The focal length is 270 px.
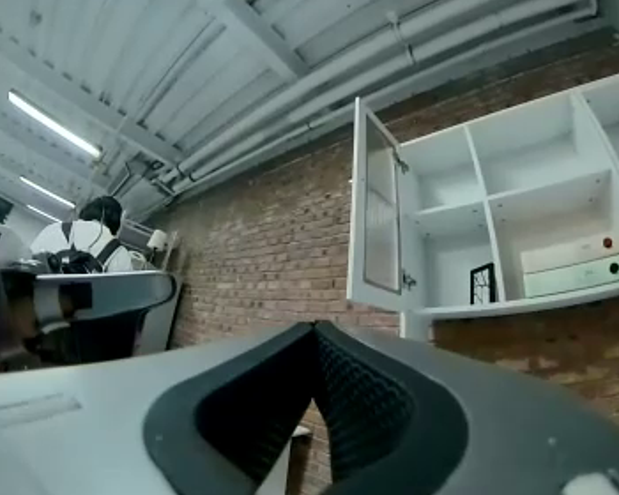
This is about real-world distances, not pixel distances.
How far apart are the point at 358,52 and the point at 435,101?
52.7cm

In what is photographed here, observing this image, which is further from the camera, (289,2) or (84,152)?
(84,152)

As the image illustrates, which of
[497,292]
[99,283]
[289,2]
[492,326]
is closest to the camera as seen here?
[99,283]

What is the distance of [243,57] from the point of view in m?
1.586

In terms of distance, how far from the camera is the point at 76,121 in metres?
2.315

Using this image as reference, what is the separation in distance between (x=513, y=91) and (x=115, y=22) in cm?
263.6

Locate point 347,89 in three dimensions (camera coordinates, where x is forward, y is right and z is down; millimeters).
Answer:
(1386, 223, -927)

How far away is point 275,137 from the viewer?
1.872 metres

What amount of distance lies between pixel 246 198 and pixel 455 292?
1.753m

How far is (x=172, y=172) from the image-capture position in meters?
2.473

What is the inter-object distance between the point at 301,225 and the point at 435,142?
0.955 meters

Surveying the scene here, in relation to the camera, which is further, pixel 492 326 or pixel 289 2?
pixel 289 2

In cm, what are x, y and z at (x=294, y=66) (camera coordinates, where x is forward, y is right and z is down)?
(151.0, -11.0, -118.9)

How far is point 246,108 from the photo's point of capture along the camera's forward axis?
81.52 inches

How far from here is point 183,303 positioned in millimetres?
2273

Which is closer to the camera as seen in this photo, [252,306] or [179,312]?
[252,306]

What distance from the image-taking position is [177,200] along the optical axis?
3292 millimetres

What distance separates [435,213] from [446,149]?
329 mm

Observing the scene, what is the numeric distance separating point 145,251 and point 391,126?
2.367 m

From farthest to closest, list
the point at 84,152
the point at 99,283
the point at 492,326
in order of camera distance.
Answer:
the point at 84,152 → the point at 492,326 → the point at 99,283

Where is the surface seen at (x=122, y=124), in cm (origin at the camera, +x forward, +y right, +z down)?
(223.0, -192.8, -117.2)

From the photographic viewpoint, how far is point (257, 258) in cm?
181.9

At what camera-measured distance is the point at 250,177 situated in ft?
7.492
